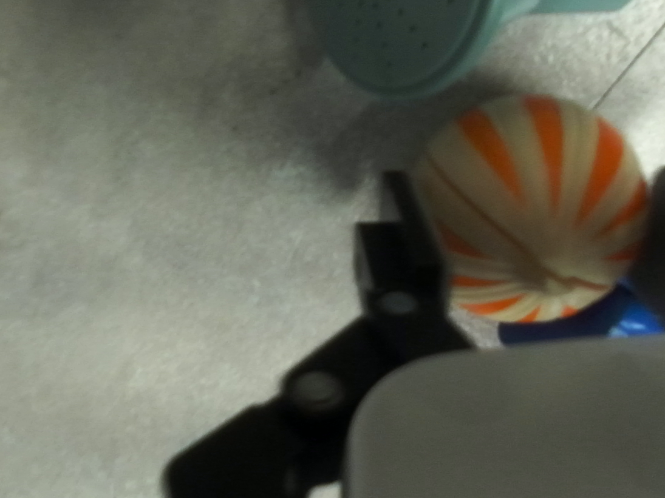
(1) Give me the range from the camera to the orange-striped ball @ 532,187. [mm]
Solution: I'd estimate 125 millimeters.
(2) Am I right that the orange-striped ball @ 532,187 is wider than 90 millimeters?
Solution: No
